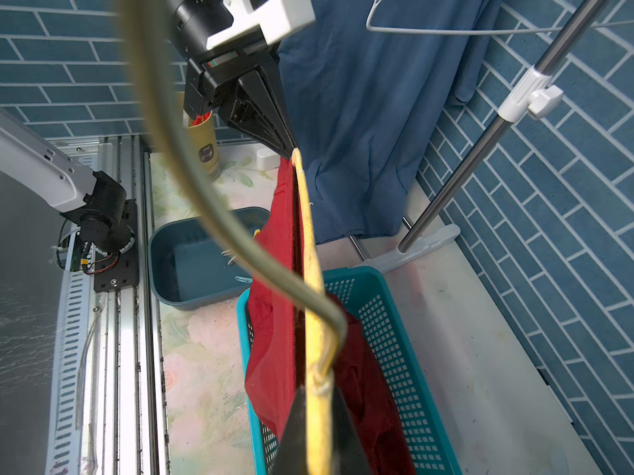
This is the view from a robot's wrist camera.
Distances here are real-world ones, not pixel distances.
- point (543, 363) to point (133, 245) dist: 883 mm.
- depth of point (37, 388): 399 mm.
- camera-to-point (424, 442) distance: 399 mm.
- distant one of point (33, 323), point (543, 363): Point (543, 363).
